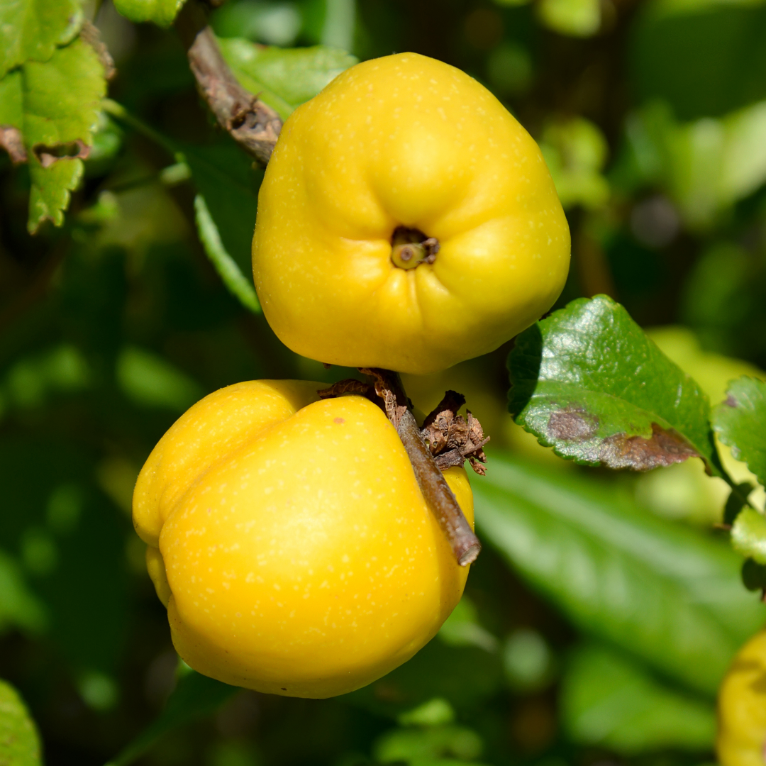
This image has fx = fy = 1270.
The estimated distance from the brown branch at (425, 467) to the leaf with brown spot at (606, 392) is 3.7 centimetres.
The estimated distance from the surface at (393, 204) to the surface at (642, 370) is 5.4 centimetres.
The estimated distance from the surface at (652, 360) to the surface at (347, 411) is 5.2 centimetres.
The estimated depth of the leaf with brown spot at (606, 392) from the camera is 17.5 centimetres.
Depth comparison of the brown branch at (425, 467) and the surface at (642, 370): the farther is the surface at (642, 370).
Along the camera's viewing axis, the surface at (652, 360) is 18.0 centimetres out.
